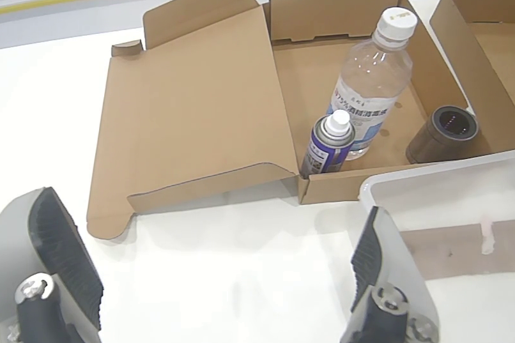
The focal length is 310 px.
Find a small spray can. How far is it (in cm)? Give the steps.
Pixel: (333, 133)
Endpoints: (310, 140), (348, 151)
Size in pixels = √((348 - 310)² + (151 - 140)²) = 40 px
Real size ≈ 4.0 cm
Depth = focal length · real size / size in pixels = 310 · 4.0 / 40 = 31.0 cm
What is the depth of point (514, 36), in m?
0.482
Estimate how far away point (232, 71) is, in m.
0.429
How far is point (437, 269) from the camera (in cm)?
33.4
